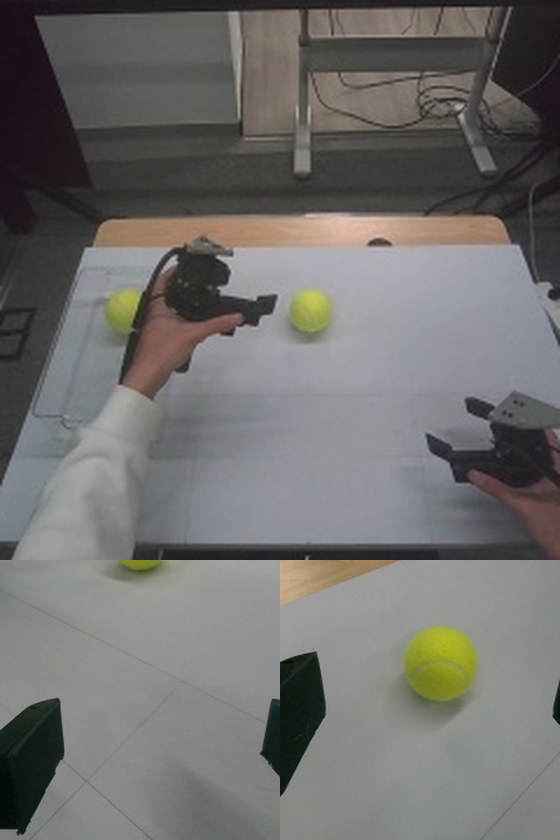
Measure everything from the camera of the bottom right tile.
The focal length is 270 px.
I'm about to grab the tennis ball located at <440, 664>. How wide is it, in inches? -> 2.4 in.
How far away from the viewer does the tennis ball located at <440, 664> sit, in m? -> 0.218 m.
